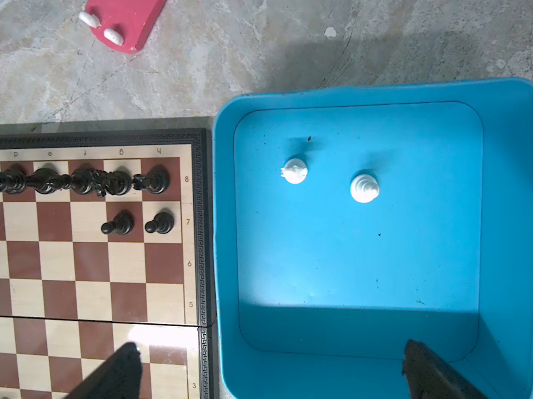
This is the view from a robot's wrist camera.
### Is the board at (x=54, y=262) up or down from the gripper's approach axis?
Down

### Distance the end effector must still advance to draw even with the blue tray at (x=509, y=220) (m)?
0.090 m

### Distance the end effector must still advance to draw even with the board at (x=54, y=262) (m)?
0.127 m

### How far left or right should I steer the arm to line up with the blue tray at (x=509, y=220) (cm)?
15.2 cm to the right

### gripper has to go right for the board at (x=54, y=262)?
No

